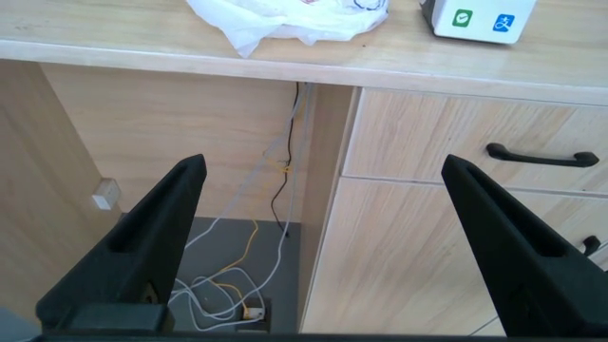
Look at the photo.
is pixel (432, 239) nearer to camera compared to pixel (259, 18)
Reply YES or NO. NO
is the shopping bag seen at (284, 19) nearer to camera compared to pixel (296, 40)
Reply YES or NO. YES
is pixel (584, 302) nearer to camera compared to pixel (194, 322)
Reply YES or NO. YES
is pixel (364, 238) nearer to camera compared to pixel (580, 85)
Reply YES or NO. NO
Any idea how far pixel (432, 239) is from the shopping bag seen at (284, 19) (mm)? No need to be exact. ~415 mm
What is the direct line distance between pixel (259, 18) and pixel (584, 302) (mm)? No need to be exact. ~298 mm
